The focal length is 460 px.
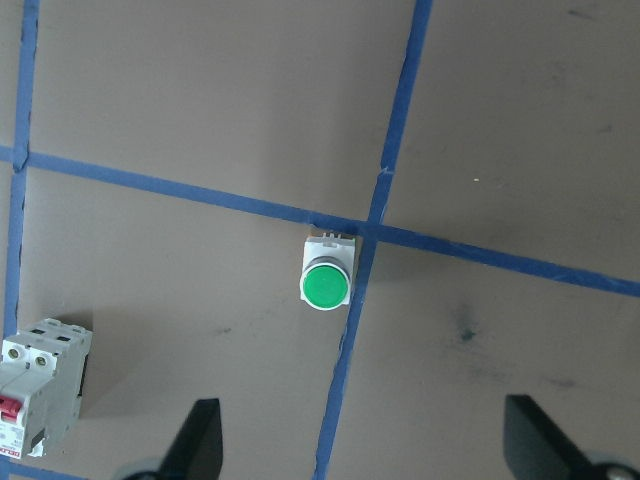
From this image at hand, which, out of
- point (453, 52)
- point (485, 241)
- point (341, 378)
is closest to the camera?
point (453, 52)

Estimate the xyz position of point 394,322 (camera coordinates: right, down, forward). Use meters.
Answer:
(0.047, 0.058, 0.314)

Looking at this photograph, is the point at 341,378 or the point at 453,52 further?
the point at 341,378

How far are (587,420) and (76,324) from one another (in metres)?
0.364

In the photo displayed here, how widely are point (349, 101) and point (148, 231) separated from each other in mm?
157

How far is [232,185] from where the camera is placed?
0.300 metres

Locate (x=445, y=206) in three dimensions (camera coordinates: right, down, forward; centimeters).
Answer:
(7.7, -2.0, 29.7)

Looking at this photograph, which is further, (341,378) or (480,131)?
(341,378)

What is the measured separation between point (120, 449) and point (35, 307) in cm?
12.1

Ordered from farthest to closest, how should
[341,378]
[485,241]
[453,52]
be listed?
[341,378] → [485,241] → [453,52]

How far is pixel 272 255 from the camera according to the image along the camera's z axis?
0.308 meters

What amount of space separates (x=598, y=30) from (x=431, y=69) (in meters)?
0.100

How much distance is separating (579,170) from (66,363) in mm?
349

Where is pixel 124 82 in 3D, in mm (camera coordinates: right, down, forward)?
(-127, -97, 290)

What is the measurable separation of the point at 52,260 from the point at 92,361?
0.077 metres

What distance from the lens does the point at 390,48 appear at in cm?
28.0

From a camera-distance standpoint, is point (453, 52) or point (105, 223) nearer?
point (453, 52)

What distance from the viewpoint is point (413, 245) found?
30.3 cm

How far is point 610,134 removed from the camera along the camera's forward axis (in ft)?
0.934

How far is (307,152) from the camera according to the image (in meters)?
0.294

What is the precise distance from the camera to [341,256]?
27.1 centimetres

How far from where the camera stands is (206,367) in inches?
12.84

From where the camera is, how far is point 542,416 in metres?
0.128
